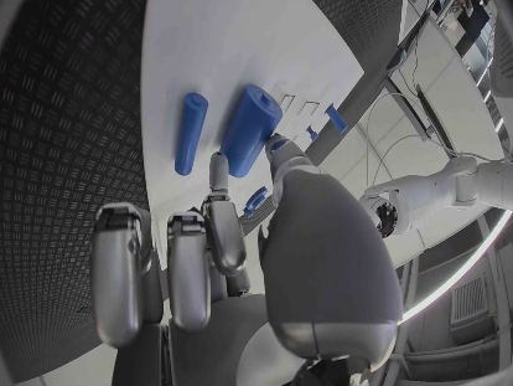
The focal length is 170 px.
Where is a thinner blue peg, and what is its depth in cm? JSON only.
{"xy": [190, 130], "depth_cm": 8.8}
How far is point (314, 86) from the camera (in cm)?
17.8
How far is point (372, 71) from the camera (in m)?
0.34
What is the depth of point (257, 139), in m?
0.12
